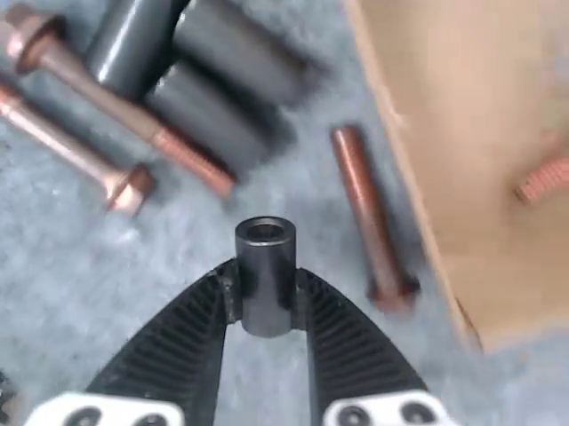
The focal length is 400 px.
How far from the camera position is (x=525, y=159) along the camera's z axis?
151mm

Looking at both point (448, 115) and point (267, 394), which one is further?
point (267, 394)

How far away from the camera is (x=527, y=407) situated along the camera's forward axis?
0.691 ft

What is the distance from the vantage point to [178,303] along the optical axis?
0.356 ft

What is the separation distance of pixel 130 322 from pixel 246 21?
0.439 ft

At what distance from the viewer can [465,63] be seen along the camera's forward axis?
0.448 feet

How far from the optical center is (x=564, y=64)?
13.7 cm

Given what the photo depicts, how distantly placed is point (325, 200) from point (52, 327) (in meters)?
0.13

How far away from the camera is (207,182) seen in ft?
0.47

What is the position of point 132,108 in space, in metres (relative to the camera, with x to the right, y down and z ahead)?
(-0.049, -0.033, 0.133)

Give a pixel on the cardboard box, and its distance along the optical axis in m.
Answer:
(462, 106), 0.143 m

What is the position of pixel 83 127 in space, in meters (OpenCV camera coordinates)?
(-0.070, -0.029, 0.143)

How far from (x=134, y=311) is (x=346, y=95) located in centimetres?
12.7

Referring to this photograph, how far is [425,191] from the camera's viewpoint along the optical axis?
0.509 feet

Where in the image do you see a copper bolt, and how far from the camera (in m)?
(366,214), 0.155 m

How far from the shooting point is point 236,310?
120 millimetres

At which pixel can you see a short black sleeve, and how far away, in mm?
(265, 267), 116 mm

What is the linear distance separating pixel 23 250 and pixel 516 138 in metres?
0.19
